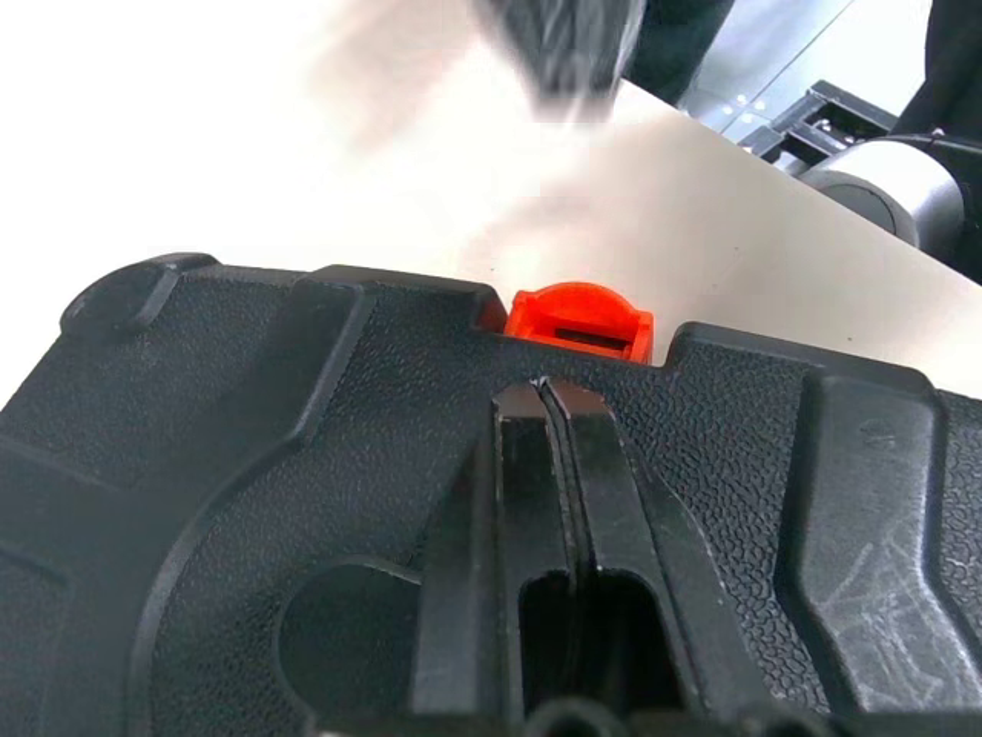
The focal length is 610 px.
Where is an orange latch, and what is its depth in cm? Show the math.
Pixel: (588, 318)
Edges: (514, 302), (652, 331)
Span in the image = sqrt((652 - 514)^2 + (331 - 302)^2) = 141 px
Physical span: about 3.0 cm
Distance from the camera = focal length * physical span / span in the image = 610 * 3.0 / 141 = 13.0 cm
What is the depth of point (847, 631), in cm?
8.1
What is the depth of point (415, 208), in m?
0.201
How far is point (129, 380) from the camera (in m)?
0.124
